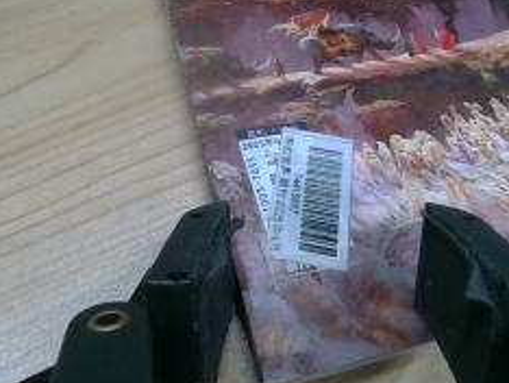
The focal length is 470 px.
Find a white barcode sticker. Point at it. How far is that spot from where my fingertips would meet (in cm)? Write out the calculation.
Where the fingertips would meet: pixel (323, 243), depth ≈ 11.2 cm
White barcode sticker: pixel (309, 205), depth ≈ 10.4 cm
Forward = object depth - fingertip depth = 10.4 - 11.2 = -0.8 cm
Right of the fingertips ≈ -0.4 cm
Down from the fingertips ≈ -0.9 cm
Distance = sqrt(forward^2 + right^2 + down^2) = sqrt((-0.8)^2 + (-0.4)^2 + (-0.9)^2) = 1.3 cm
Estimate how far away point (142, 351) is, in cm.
6.0
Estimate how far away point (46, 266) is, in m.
0.105
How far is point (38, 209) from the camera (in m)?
0.112
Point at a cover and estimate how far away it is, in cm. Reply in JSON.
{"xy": [470, 81], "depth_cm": 14.7}
